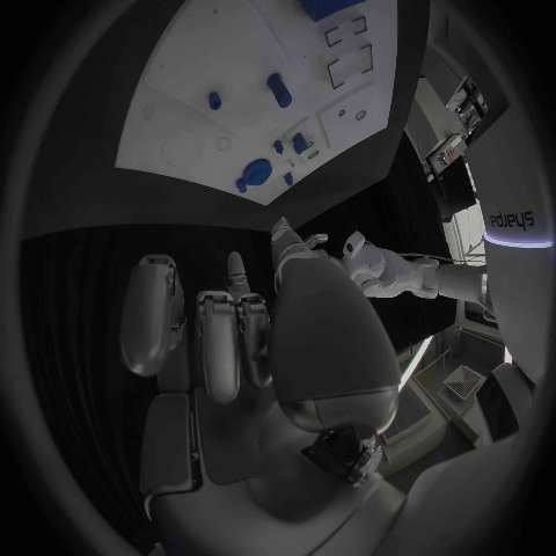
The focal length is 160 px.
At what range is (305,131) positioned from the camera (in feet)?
0.748

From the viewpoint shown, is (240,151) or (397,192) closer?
(240,151)

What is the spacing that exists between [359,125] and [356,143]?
6.2cm

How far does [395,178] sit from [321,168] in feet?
4.339

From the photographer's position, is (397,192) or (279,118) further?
(397,192)

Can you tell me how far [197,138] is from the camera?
0.559 feet

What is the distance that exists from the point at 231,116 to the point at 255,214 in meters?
0.334

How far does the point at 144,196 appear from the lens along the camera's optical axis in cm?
20.6

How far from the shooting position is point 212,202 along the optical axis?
0.330 m

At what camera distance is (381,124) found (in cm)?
24.2

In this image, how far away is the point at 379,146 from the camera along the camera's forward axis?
1.082 feet

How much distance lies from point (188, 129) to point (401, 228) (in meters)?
1.668

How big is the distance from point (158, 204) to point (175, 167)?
9.1 centimetres

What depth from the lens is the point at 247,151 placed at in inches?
9.30

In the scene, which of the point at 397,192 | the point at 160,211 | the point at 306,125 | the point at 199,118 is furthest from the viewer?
the point at 397,192

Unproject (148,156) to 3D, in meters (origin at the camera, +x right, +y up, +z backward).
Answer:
(-0.174, 0.134, -0.149)

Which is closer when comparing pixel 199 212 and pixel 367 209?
pixel 199 212

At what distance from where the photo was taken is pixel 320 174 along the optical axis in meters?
0.398

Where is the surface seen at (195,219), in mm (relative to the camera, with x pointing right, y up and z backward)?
(-200, 118, -355)

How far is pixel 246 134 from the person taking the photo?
19.7cm

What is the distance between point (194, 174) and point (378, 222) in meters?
1.539

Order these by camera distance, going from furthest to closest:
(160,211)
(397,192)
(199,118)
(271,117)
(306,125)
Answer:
(397,192) → (160,211) → (306,125) → (271,117) → (199,118)

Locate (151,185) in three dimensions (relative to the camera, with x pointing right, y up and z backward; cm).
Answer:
(-20.9, 12.5, -19.8)
